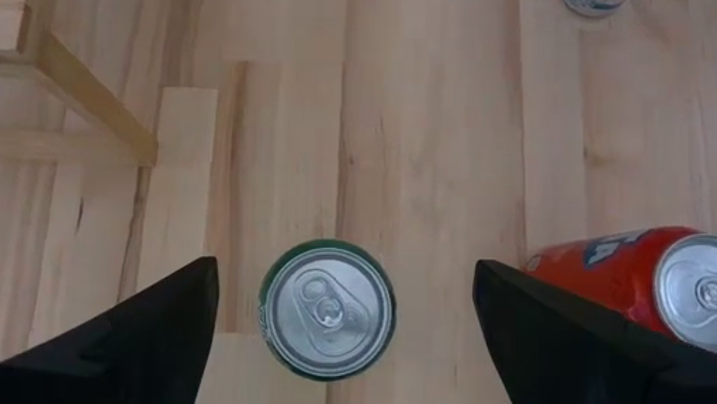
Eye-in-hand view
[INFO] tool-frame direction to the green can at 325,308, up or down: Down.
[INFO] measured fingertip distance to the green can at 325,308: 0.09 m.
